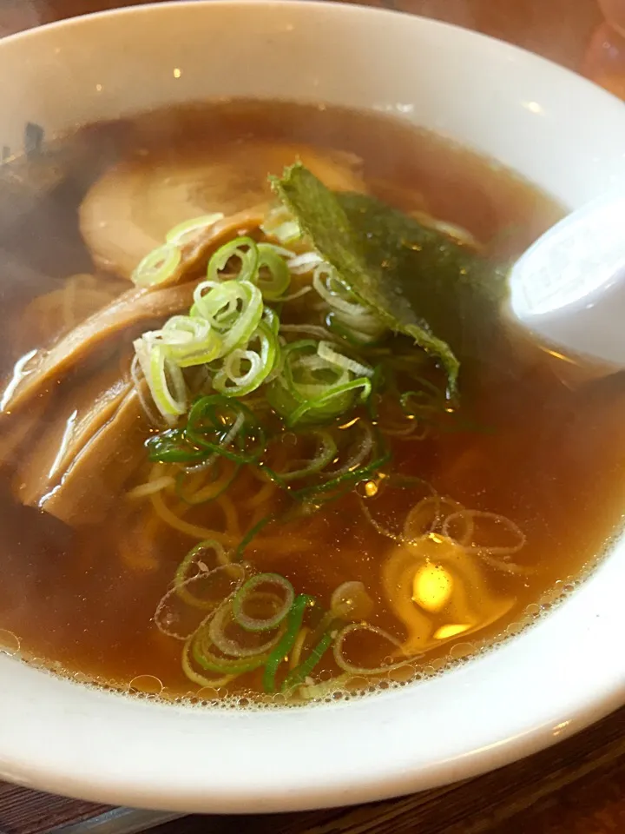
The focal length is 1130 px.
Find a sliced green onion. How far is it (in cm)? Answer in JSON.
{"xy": [286, 640], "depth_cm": 25.8}
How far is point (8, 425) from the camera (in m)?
0.282
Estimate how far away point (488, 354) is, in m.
0.316
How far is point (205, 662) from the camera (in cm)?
25.3
